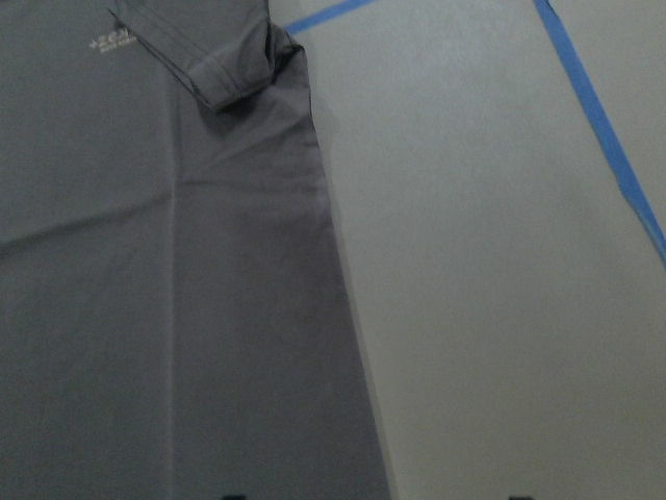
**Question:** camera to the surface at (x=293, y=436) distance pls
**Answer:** I'd say 272 mm.

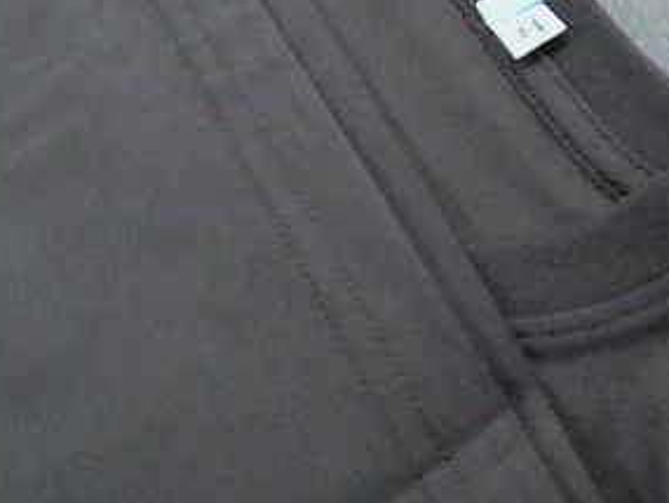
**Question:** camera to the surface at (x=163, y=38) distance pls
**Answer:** I'd say 246 mm.

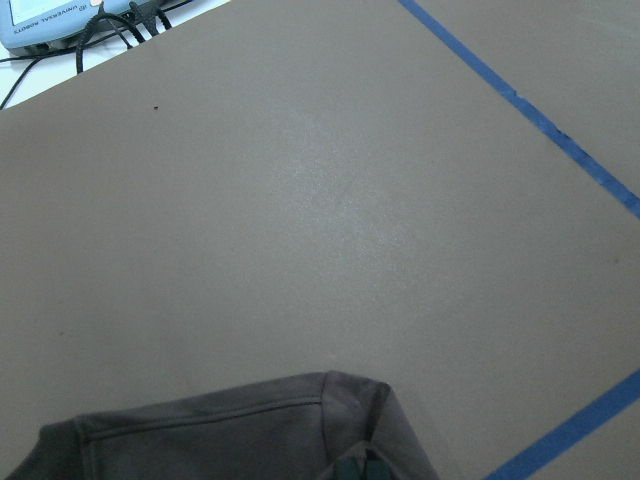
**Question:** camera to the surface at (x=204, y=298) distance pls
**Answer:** I'd say 276 mm.

